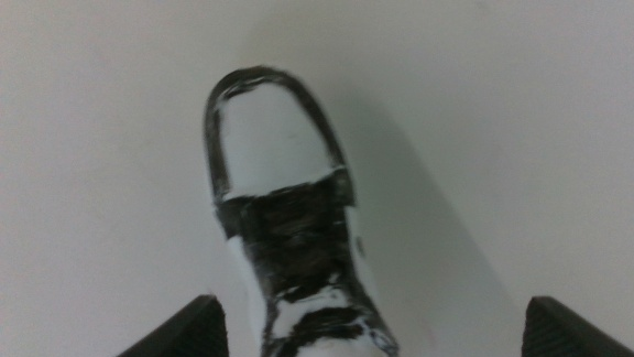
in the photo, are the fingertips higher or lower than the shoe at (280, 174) lower
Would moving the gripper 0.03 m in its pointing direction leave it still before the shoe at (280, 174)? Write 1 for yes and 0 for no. 1
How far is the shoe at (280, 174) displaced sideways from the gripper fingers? left by 0.031 m
